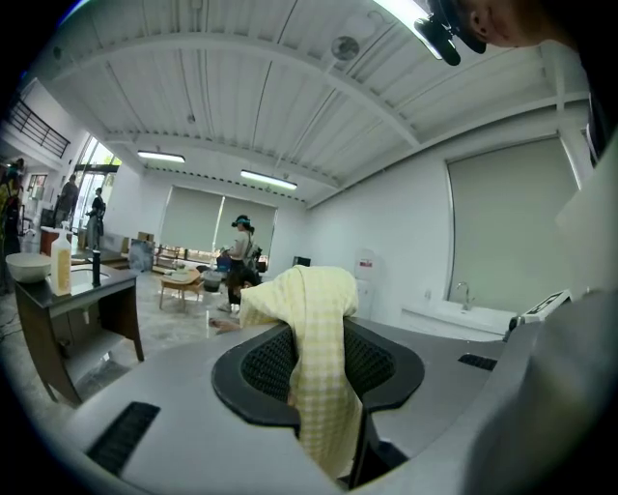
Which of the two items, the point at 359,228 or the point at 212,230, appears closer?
the point at 359,228

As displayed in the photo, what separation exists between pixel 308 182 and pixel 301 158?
918mm

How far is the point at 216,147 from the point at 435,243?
356.3 centimetres

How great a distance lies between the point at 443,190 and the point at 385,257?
1.143m

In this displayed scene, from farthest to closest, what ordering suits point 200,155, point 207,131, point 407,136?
point 200,155
point 207,131
point 407,136

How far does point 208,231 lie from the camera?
345.7 cm

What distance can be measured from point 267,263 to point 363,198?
122.61 inches

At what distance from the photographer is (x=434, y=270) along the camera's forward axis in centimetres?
131.4

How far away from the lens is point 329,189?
3443 mm

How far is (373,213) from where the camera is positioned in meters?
2.297

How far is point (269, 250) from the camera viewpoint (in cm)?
418.4

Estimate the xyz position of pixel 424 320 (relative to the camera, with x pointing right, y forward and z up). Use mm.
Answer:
(914, 941, -593)

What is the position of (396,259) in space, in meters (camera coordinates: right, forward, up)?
(1.128, 1.792, -0.160)

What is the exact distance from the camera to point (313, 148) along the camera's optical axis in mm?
2162

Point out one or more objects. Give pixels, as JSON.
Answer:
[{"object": "checked cloth", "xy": [315, 319]}]

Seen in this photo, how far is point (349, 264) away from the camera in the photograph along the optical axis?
2632mm

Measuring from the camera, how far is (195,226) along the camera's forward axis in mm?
3314

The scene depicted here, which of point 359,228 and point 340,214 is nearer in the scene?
point 359,228
